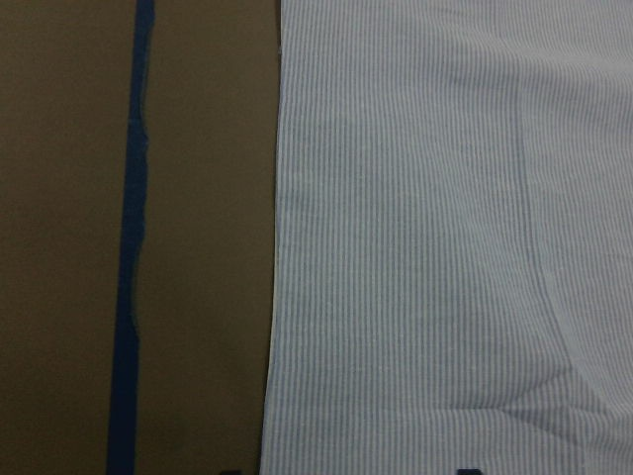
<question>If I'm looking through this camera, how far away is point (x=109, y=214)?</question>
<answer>20.1 cm</answer>
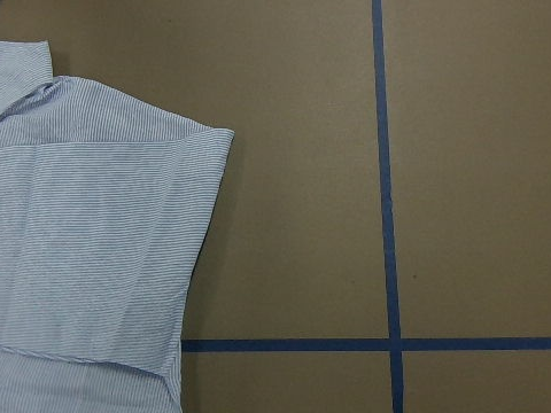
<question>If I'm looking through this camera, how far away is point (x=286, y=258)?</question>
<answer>47.0 cm</answer>
